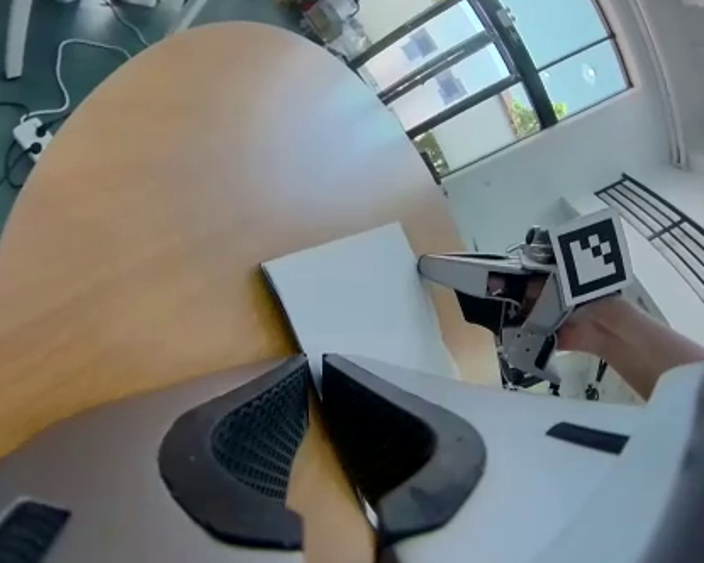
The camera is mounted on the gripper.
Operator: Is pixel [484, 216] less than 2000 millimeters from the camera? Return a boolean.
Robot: False
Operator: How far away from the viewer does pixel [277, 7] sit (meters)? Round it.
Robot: 1.96 meters.
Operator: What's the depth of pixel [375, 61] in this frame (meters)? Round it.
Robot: Approximately 3.16 meters.
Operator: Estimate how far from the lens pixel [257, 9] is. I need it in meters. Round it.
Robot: I'd estimate 1.57 meters.
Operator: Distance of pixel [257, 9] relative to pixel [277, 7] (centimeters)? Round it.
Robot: I'd say 73 centimeters.
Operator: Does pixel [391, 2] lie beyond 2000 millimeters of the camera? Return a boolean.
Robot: True
